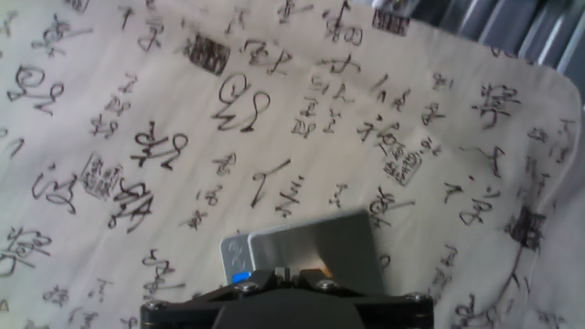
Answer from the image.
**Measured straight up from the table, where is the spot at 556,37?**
0.0 centimeters.

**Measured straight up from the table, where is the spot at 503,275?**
0.0 centimeters.

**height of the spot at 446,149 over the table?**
2.2 centimeters.

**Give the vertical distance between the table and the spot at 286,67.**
1.9 centimeters.

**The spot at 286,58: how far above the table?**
2.7 centimeters.

